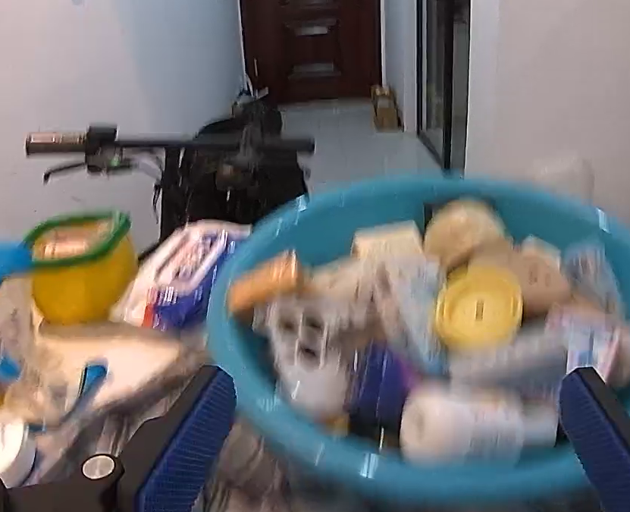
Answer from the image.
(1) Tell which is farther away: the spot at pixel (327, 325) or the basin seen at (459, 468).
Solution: The spot at pixel (327, 325).
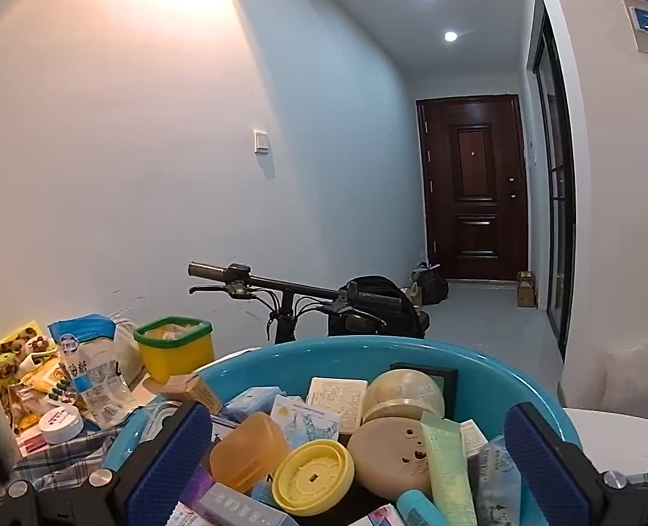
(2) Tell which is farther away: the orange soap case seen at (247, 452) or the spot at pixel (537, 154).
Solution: The spot at pixel (537, 154).
